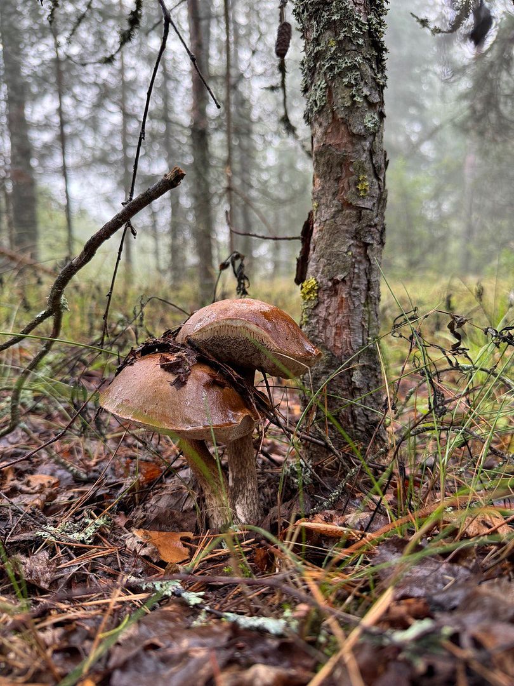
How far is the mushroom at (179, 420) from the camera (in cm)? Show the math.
Edges: (115, 376), (249, 522)
Physical size: about 12.8 cm
Size in pixels = sqrt((249 - 115)^2 + (522 - 376)^2) = 198 px
Focal length: about 490 px
Depth = focal length * physical size / size in pixels = 490 * 12.8 / 198 = 31.7 cm
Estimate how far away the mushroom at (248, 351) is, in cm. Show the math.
Edges: (189, 317), (257, 518)
Physical size: about 14.9 cm
Size in pixels = sqrt((257 - 189)^2 + (518 - 317)^2) = 212 px
Depth = focal length * physical size / size in pixels = 490 * 14.9 / 212 = 34.4 cm
